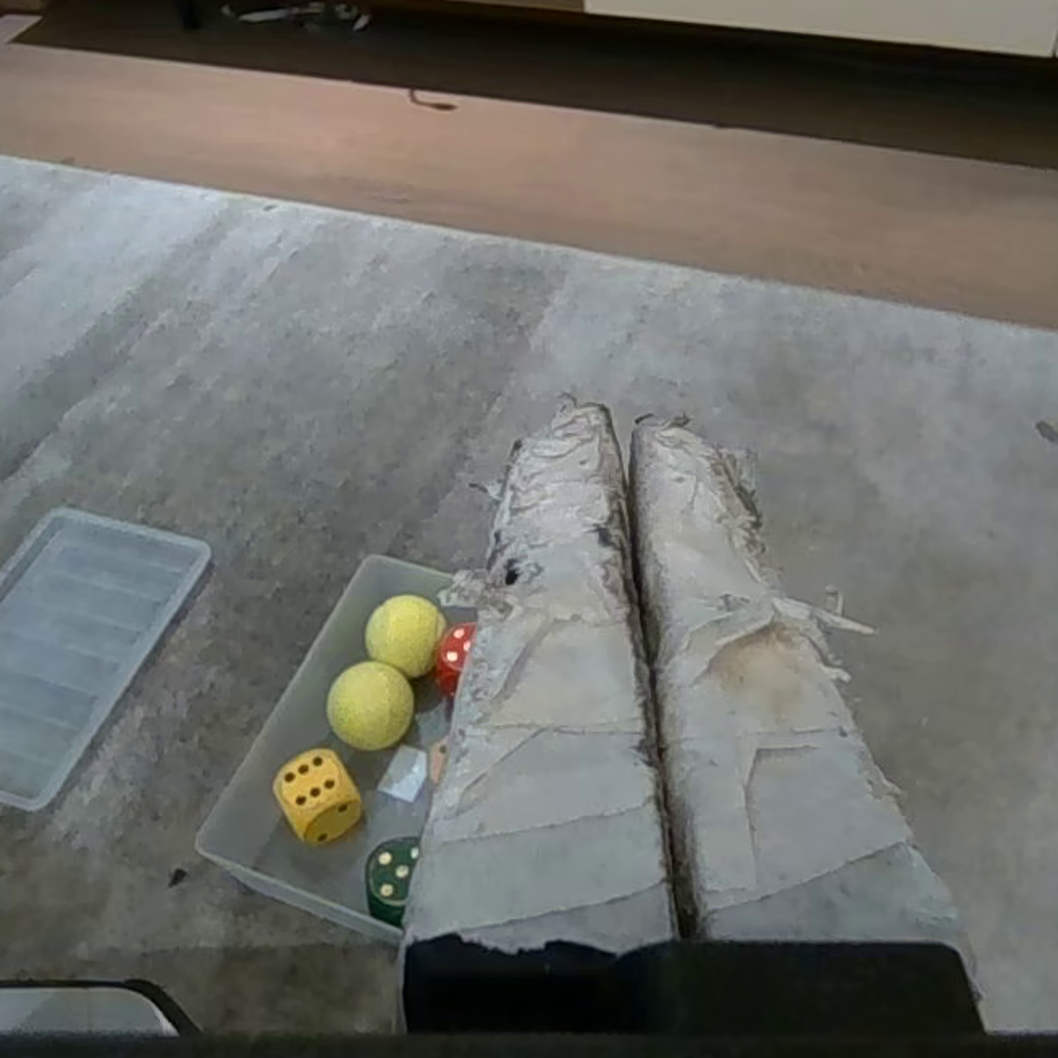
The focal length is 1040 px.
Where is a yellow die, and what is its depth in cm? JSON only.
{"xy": [315, 790], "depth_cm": 74.5}
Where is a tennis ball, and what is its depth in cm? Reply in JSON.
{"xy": [373, 693], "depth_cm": 78.8}
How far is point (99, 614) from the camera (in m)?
0.93
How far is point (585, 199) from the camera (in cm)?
130.9
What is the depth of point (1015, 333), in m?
1.07
